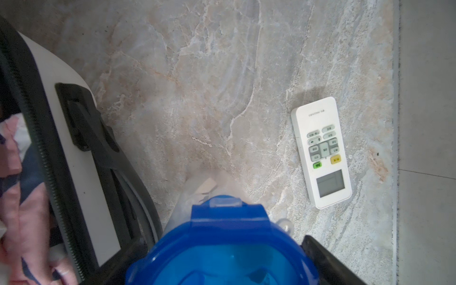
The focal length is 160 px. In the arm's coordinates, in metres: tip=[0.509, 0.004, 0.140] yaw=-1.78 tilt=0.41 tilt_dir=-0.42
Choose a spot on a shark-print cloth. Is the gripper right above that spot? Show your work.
Shark-print cloth: at (37, 260)
Where the gripper would land: (210, 187)
Gap right in the image ~ -0.124 m
Gap up in the image ~ -0.020 m
Image right, in the arm's axes = (cos(yaw), sin(yaw)) = (cos(-1.78), sin(-1.78)) = (-0.208, -0.978)
Image up, in the arm's axes = (-sin(yaw), cos(yaw)) = (0.978, -0.208)
Move = gap right * image right + gap up * image up = -0.124 * (-0.208, -0.978) + (-0.020) * (0.978, -0.208) = (0.006, 0.125) m
Target = tip + move = (0.509, 0.004) + (0.006, 0.125) = (0.515, 0.129) m
Distance to move = sqrt(0.006**2 + 0.125**2) = 0.125 m
Lined up (within 0.02 m)? 0.125 >= 0.02, so no
